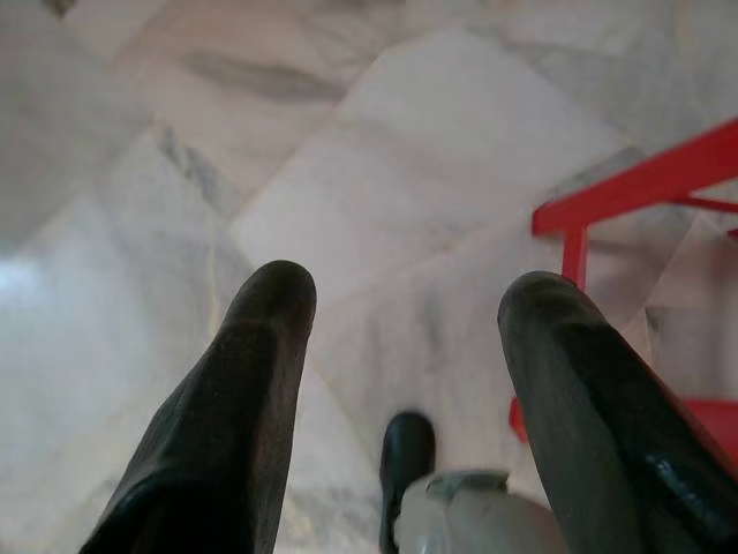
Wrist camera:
- Can you tell how far the spot at (322, 342) is from the camera? Roughly is fine. Answer in a sentence.
- I'd say 650mm.
- The spot at (82, 66) or the spot at (444, 252): which one is farther away from the camera? Answer in a sentence.
- The spot at (82, 66) is the more distant one.
- I need to know: is the spot at (609, 334) nearer the camera than the spot at (662, 278) is? Yes or no?
- Yes.
- Estimate the camera's range to the spot at (318, 239). Roughly is fine. Answer in a sentence.
- The camera is 677mm from the spot at (318, 239).
